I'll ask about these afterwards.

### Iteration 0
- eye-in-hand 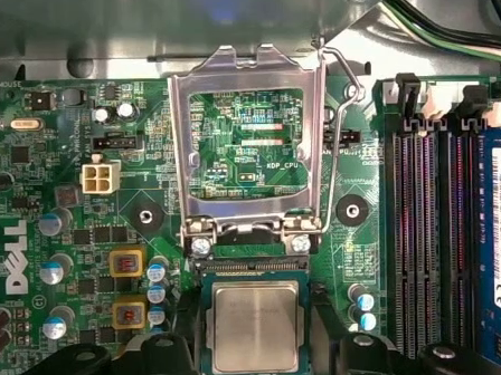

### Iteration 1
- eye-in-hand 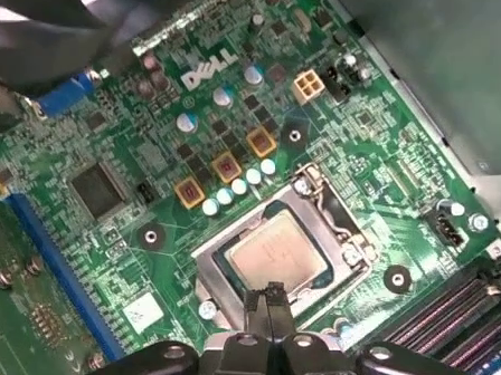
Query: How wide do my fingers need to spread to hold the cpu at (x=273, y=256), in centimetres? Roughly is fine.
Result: Around 3 cm, I'd say.
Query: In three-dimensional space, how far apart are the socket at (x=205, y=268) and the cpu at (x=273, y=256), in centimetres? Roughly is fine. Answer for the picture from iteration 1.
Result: About 3 cm, straight-line.
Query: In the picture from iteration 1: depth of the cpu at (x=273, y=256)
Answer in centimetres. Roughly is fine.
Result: Looks like 18 cm.
